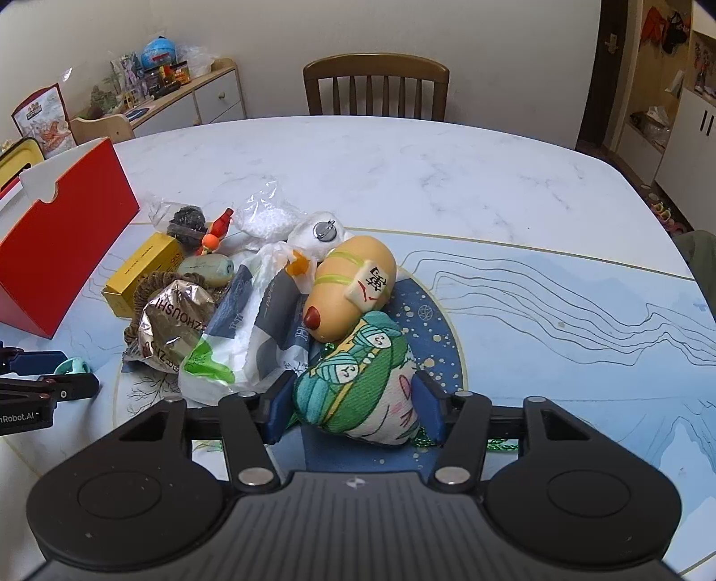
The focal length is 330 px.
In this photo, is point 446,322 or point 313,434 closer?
point 313,434

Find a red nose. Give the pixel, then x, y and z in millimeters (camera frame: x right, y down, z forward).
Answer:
(312, 318), at (-25, 10, 193)

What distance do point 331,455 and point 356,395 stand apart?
0.200ft

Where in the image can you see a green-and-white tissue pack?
(251, 339)

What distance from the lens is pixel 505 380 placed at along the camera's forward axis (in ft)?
0.655

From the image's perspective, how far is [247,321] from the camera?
175mm

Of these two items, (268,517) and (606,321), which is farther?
(606,321)

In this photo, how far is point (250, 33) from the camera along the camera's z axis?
862mm

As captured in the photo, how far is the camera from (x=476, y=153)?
15.56 inches

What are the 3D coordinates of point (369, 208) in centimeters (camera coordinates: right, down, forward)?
(1.4, -9.0, 32.1)

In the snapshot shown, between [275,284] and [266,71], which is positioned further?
[266,71]

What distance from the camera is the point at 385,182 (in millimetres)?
353

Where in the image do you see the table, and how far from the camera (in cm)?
(447, 170), 36.7 cm

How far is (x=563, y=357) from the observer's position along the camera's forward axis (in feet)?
0.675

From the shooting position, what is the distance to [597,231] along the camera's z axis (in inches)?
11.37

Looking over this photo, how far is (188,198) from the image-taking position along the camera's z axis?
36.1 cm

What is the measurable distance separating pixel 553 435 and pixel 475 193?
310 mm

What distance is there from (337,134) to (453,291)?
32.2 centimetres

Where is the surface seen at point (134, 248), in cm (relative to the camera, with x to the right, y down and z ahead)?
(-24.1, -5.8, 30.8)

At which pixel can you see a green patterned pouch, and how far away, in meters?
(358, 384), 0.135 meters

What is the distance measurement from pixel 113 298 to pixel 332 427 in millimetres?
219

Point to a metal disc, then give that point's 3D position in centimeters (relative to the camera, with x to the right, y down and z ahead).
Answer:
[320, 233], at (-2.7, -5.3, 25.7)
